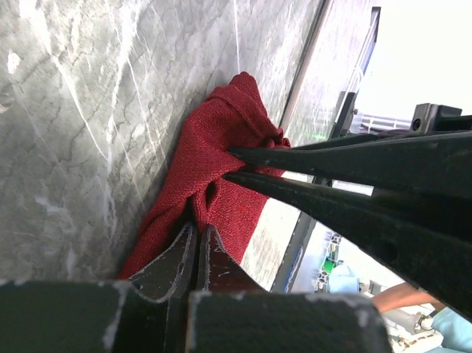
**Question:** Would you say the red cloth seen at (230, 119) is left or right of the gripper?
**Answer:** right

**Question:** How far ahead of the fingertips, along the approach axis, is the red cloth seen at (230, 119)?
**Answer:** approx. 3.7 centimeters

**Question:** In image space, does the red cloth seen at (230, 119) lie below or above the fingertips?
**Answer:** above

